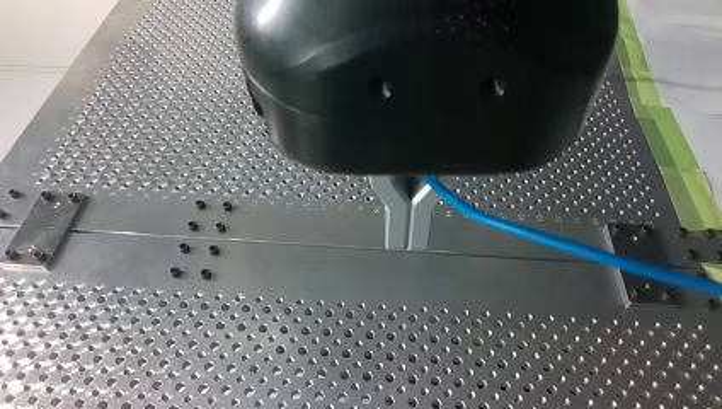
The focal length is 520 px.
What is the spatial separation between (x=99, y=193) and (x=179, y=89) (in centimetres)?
20.0

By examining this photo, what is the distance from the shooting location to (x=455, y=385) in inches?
17.77

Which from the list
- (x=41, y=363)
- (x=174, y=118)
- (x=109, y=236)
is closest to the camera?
(x=41, y=363)

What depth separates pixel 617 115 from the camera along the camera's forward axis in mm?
687

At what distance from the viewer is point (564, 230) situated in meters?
0.562

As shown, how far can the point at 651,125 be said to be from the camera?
0.675 metres

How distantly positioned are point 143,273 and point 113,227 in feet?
0.248

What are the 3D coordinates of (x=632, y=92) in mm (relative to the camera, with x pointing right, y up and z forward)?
(367, 177, 719)

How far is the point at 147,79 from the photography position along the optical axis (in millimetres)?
724

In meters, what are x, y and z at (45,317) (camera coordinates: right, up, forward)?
(-0.302, -0.091, 0.486)

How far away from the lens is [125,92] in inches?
27.75

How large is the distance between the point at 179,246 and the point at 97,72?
0.357 m

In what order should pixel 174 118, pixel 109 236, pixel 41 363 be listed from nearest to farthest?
1. pixel 41 363
2. pixel 109 236
3. pixel 174 118

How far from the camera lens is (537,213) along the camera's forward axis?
0.577 metres

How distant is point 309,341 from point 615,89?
0.553 m

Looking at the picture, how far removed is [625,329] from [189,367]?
1.316 feet

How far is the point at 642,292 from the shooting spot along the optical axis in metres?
0.508

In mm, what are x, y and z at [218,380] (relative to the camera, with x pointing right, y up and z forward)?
(-129, -139, 451)

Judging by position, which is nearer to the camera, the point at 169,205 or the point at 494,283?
the point at 494,283

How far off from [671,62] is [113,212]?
796mm

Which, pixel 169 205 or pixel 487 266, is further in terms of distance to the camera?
pixel 169 205

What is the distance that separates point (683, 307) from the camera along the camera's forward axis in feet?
1.647

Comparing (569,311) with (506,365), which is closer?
(506,365)
